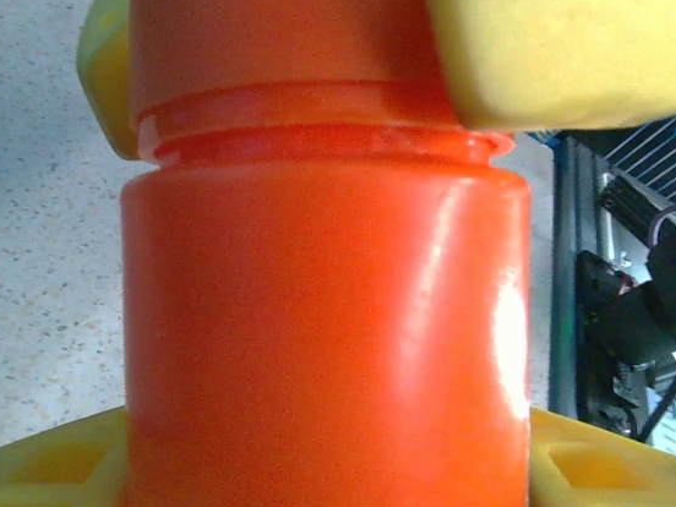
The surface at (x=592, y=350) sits 43.3 cm from the camera.
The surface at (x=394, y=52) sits 4.6 cm from the camera.
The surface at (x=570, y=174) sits 60.4 cm from the camera.
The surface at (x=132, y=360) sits 5.6 cm from the camera.
